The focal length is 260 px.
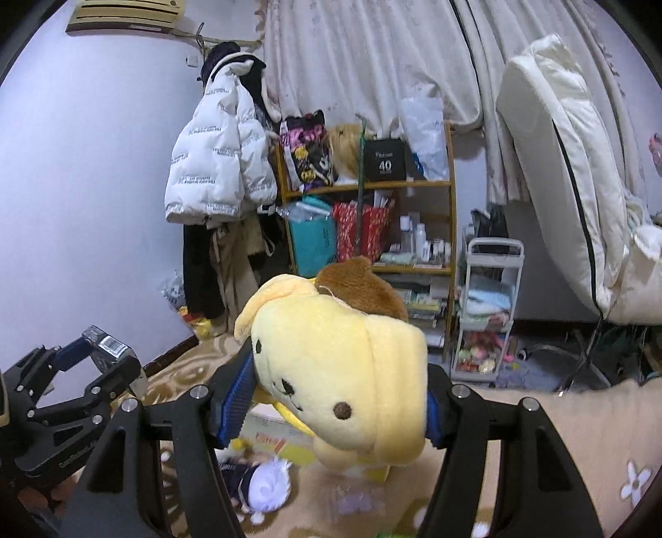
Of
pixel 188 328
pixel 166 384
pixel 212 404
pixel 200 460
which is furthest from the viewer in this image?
pixel 188 328

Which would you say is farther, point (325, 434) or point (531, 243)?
point (531, 243)

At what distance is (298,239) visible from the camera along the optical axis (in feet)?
3.326

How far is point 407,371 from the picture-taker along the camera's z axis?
74 mm

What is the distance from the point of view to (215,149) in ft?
2.504

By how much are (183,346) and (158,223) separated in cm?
67.9

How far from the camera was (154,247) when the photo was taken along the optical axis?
1.050 m

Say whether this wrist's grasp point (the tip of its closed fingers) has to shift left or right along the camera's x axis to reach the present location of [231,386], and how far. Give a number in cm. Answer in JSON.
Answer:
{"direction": "left", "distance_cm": 3.4}

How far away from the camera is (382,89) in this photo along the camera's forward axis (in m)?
0.842

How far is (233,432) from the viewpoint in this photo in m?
0.065

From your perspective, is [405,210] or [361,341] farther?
[405,210]

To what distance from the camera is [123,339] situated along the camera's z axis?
0.914 metres

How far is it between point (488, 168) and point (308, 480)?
1152 millimetres

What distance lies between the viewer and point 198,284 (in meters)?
1.037

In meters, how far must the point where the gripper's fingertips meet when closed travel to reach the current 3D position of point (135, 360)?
0.149

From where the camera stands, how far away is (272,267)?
124.0 centimetres

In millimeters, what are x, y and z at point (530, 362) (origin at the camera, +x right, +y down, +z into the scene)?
(897, 392, 830)

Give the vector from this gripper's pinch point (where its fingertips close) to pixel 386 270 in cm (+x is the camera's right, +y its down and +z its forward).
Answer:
(22.0, -5.4, 85.9)

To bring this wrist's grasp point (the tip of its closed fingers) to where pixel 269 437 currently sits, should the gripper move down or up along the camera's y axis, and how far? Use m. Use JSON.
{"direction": "down", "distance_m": 0.158}

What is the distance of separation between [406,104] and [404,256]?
596mm

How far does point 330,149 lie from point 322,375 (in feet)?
3.470

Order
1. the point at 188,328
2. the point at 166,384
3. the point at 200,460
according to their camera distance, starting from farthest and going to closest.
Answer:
the point at 188,328
the point at 166,384
the point at 200,460

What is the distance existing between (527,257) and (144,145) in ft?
6.390

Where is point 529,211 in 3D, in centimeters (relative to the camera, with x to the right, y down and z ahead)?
(89.6, -28.6, 86.4)

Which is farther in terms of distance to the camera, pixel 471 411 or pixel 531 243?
pixel 531 243

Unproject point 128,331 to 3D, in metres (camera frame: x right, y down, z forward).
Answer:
(-0.986, 0.278, 0.943)

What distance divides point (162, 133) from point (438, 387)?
149.2cm
